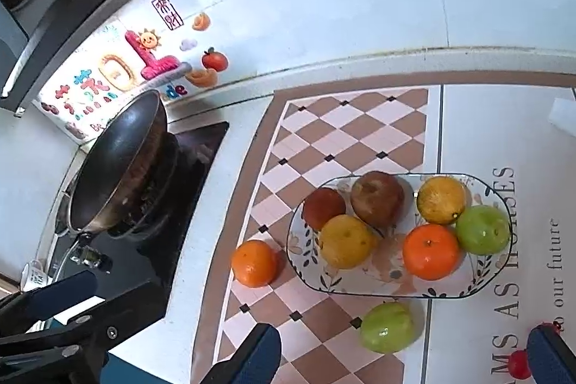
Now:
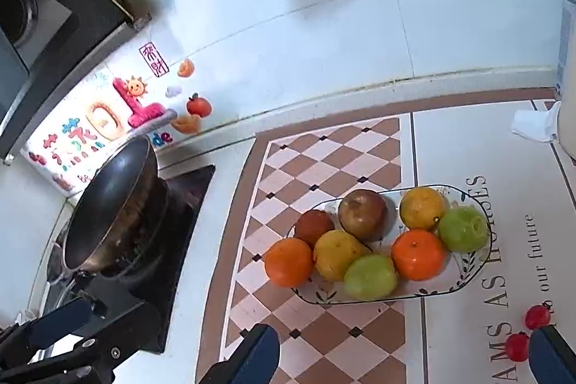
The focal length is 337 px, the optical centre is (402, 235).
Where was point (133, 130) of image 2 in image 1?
[147, 82]
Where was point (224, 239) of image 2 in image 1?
[231, 205]
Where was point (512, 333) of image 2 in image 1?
[518, 348]
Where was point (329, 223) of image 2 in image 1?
[340, 204]
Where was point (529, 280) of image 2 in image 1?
[544, 293]
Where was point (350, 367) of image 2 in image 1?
[347, 359]
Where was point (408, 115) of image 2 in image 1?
[438, 87]
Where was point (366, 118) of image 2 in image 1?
[393, 86]
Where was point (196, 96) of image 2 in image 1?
[212, 50]
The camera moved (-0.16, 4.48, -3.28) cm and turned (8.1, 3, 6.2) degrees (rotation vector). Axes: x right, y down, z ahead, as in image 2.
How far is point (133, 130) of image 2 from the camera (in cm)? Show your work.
Match in image 1: (147, 82)
Lens distortion: too large to triangulate
Estimated depth ≈ 59.1 cm
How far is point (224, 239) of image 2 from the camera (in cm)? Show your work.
Match in image 1: (231, 205)
Lens distortion: too large to triangulate
Estimated depth ≈ 52.0 cm
